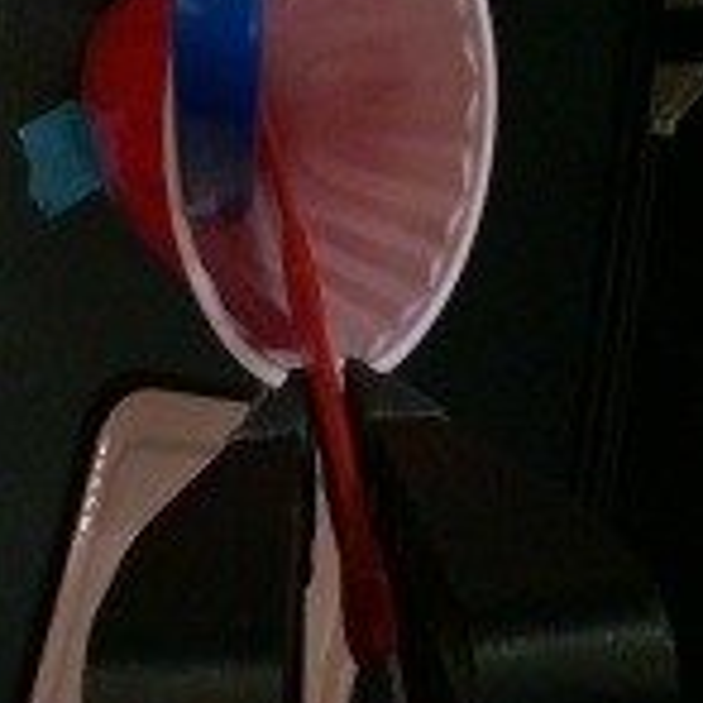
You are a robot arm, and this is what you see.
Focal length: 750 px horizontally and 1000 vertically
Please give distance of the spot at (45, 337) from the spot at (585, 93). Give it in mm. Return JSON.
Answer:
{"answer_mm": 282}
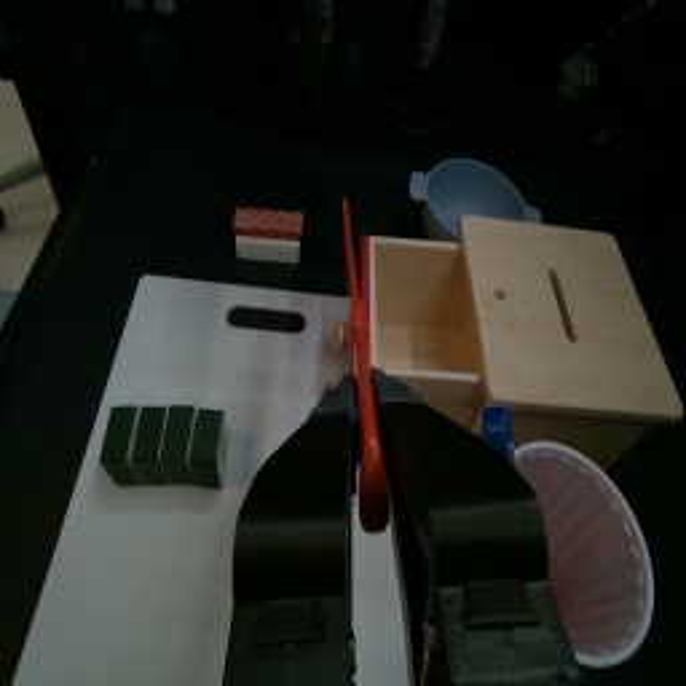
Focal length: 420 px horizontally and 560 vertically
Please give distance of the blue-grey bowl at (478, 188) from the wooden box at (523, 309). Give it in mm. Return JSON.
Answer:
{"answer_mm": 231}
